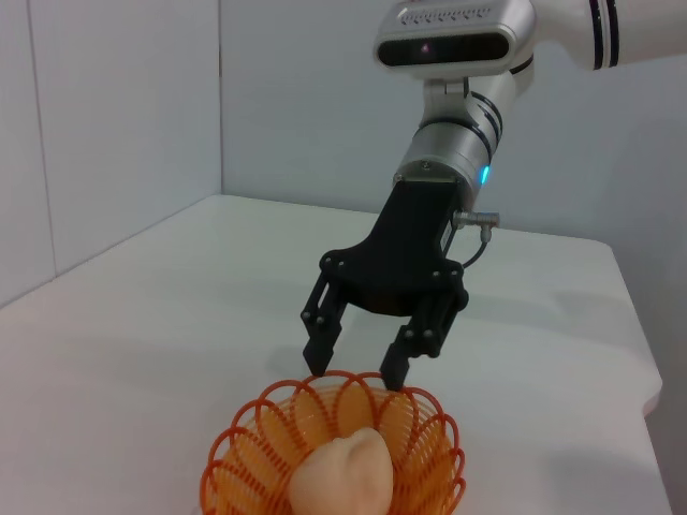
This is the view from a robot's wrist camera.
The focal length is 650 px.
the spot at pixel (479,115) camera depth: 46.8 centimetres
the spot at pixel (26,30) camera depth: 57.1 centimetres
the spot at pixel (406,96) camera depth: 88.5 centimetres
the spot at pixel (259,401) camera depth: 40.1 centimetres
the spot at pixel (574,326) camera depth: 64.8 centimetres
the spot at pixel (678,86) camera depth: 80.0 centimetres
